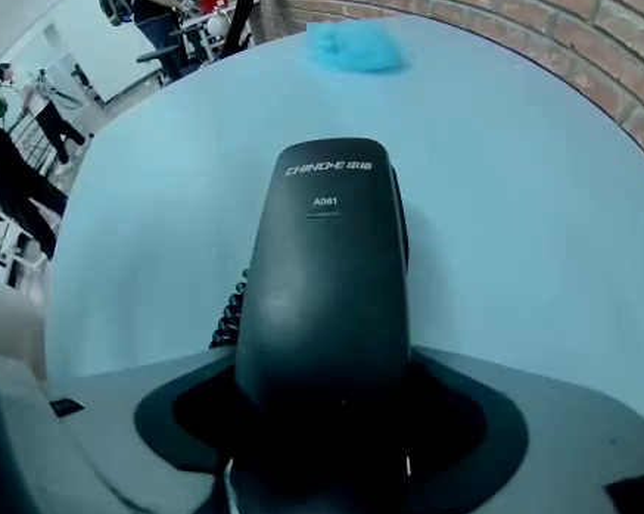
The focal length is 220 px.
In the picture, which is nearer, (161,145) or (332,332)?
(332,332)

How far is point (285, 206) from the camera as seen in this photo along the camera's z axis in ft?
0.309

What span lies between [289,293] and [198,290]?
8.1 centimetres

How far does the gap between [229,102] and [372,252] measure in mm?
264

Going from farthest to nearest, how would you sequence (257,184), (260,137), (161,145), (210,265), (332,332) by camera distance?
(161,145) > (260,137) > (257,184) > (210,265) > (332,332)

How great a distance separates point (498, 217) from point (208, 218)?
0.657 feet

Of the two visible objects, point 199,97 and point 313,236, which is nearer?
point 313,236

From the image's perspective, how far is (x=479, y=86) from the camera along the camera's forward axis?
0.600 feet

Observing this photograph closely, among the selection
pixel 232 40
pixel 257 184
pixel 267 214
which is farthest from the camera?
pixel 232 40

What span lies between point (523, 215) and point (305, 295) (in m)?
0.154

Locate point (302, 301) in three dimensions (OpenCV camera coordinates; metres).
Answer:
(-0.007, 0.016, 0.079)

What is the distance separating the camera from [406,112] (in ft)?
0.560

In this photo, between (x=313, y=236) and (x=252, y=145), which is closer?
(x=313, y=236)

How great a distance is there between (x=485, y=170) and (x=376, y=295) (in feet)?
0.468

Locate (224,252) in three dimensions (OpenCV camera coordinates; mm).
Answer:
(-62, -2, 137)

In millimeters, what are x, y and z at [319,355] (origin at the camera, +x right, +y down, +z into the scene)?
(-1, 33, 73)

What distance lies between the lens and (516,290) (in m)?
0.103

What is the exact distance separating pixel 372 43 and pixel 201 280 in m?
0.293

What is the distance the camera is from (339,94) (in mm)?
194

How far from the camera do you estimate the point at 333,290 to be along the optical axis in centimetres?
7.9

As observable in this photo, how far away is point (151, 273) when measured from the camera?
5.46 inches

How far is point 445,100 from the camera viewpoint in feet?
0.571

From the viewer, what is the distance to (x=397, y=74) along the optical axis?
0.203 metres
